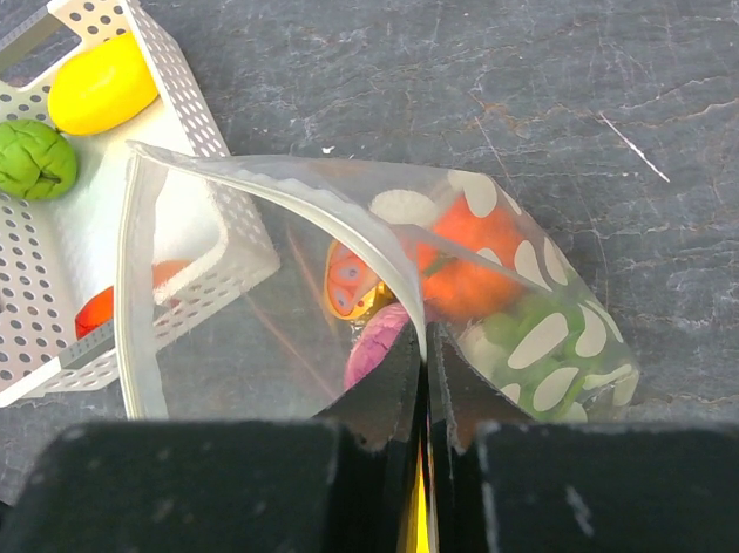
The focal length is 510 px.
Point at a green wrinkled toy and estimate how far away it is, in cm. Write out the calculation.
Pixel: (27, 154)
Edges: (28, 120), (28, 198)
Span in the image = 198 - 120 = 78 px
True span ≈ 6.7 cm
Depth = focal length * true span / span in the image = 510 * 6.7 / 78 = 43.8 cm
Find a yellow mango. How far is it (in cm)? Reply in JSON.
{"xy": [102, 90], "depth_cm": 42.4}
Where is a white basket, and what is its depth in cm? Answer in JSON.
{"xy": [17, 257], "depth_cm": 42.0}
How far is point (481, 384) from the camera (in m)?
0.095
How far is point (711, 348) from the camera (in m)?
0.304
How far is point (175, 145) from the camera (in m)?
0.449
